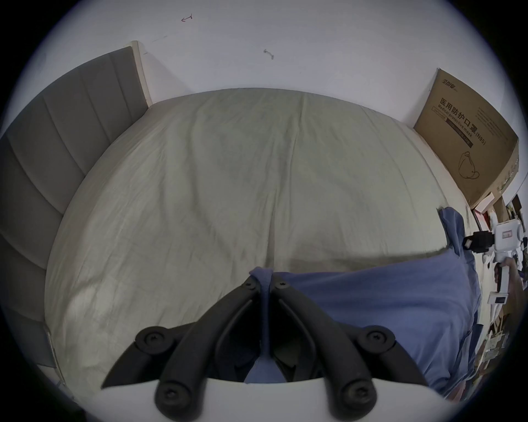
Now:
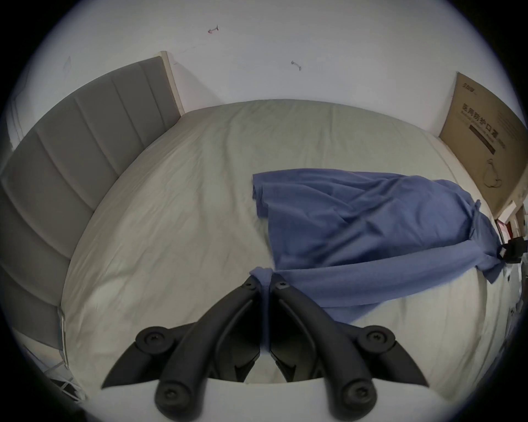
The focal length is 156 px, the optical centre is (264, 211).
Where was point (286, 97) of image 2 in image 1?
[257, 86]
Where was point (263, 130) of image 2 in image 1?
[229, 120]
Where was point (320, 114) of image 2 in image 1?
[290, 103]
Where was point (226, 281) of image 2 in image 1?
[191, 281]
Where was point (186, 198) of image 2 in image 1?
[148, 195]
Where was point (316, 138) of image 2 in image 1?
[285, 126]
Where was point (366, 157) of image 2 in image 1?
[336, 145]
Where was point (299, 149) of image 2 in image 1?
[266, 137]
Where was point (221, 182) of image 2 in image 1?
[183, 175]
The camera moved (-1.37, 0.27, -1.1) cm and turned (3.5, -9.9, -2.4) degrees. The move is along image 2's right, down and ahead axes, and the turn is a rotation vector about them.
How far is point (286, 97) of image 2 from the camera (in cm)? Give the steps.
Match in image 1: (257, 86)
Lens distortion: too large to triangulate
Estimated depth ≈ 57.7 cm
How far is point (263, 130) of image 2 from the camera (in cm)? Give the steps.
Match in image 1: (229, 120)
Lens distortion: too large to triangulate
Estimated depth ≈ 37.3 cm
